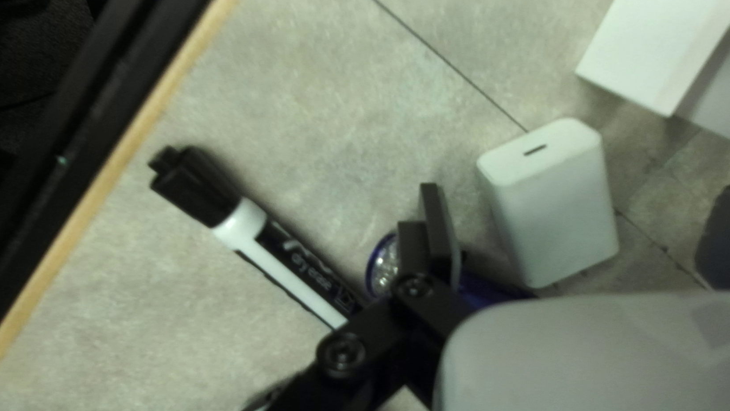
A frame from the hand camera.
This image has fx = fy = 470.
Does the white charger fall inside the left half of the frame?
No

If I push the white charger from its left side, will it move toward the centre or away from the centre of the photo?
Away from the centre

